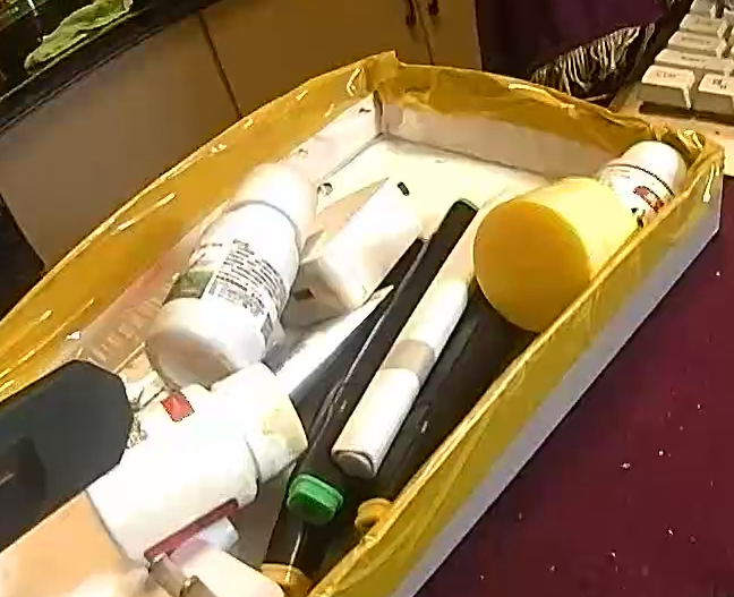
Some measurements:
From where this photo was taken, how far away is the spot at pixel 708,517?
Approximately 15.2 cm.
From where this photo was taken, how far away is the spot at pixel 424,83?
Approximately 30.9 cm.
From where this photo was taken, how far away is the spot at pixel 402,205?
Approximately 24.8 cm.
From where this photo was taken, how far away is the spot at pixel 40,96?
Approximately 79.2 cm.
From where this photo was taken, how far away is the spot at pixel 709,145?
Approximately 21.8 cm.
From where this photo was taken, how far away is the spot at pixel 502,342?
Approximately 19.7 cm.
